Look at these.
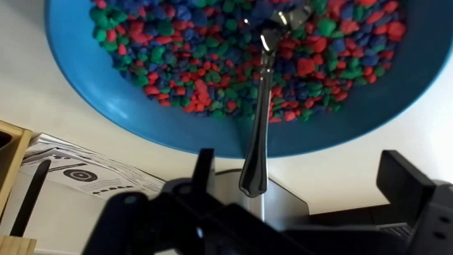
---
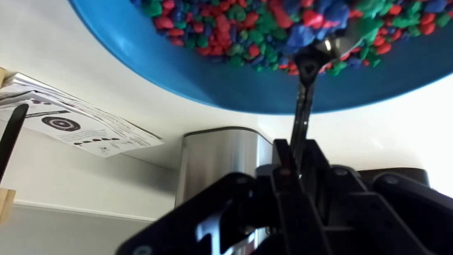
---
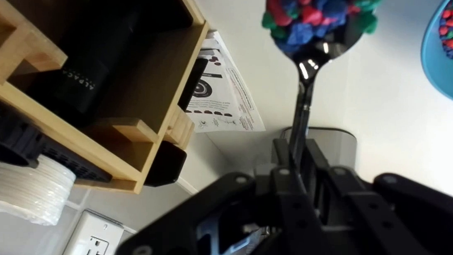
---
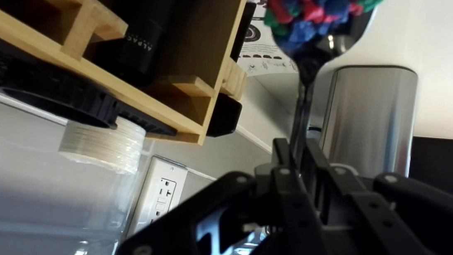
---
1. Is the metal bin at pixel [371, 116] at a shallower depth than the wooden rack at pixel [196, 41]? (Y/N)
N
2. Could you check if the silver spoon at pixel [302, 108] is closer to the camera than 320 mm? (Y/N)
Y
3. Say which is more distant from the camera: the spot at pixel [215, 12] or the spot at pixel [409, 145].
the spot at pixel [409, 145]
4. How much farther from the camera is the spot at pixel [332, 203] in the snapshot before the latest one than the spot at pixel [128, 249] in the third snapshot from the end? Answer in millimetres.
33 mm
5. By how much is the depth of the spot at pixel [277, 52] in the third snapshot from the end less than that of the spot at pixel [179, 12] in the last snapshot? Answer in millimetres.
173 mm
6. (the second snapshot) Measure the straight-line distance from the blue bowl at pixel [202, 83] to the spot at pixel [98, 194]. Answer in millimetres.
385 mm
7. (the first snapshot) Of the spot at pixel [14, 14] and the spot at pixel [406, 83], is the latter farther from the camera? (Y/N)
N
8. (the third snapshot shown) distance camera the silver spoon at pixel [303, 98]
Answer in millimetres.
147 mm
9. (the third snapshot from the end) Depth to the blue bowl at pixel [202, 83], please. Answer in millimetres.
184 mm
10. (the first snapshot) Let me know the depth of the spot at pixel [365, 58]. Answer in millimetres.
160 mm
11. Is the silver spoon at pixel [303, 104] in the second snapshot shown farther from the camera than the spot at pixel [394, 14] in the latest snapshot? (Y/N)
N
